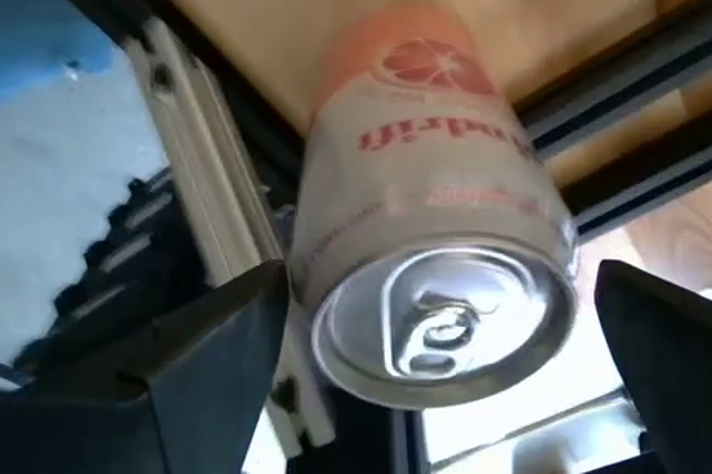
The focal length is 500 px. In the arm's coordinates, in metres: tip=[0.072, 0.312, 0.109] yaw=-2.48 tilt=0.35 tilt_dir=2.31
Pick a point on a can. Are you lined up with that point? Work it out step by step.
Can: at (435, 249)
Spot straight below the gripper: (455, 284)
Gap right in the image ≈ -0.005 m
Gap up in the image ≈ 0.016 m
Image right, in the arm's axes = (cos(yaw), sin(yaw)) = (cos(-2.48), sin(-2.48)) = (-0.789, -0.614)
Image up, in the arm's axes = (-sin(yaw), cos(yaw)) = (0.614, -0.789)
Move = gap right × image right + gap up × image up = -0.005 × (-0.789, -0.614) + 0.016 × (0.614, -0.789) = (0.014, -0.010) m
New position = tip + move = (0.072, 0.312) + (0.014, -0.010) = (0.086, 0.302) m
Length of the move = √(0.014² + (-0.010)²) = 0.017 m
Lined up (within 0.02 m)? 0.017 < 0.02, so yes
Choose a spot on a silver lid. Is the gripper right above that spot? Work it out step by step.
Silver lid: at (442, 322)
Spot straight below the gripper: (455, 284)
Gap right in the image ≈ -0.002 m
Gap up in the image ≈ -0.006 m
Image right, in the arm's axes = (cos(yaw), sin(yaw)) = (cos(-2.48), sin(-2.48)) = (-0.789, -0.614)
Image up, in the arm's axes = (-sin(yaw), cos(yaw)) = (0.614, -0.789)
Move = gap right × image right + gap up × image up = -0.002 × (-0.789, -0.614) + (-0.006) × (0.614, -0.789) = (-0.002, 0.006) m
New position = tip + move = (0.072, 0.312) + (-0.002, 0.006) = (0.070, 0.318) m
Length of the move = √((-0.002)² + 0.006²) = 0.006 m
Lined up (within 0.02 m)? 0.006 < 0.02, so yes
